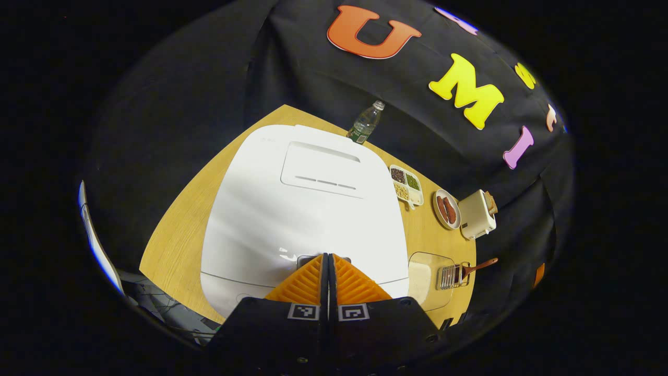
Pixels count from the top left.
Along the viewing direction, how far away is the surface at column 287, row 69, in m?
The depth is 0.462 m.
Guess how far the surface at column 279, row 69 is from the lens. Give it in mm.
465 mm, roughly.
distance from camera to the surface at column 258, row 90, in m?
0.534 m from the camera.
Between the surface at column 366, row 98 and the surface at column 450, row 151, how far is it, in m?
Best guess: 0.465 m.
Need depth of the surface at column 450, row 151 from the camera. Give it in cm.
Estimated at 61.5 cm.
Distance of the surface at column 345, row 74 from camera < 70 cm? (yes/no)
Yes.
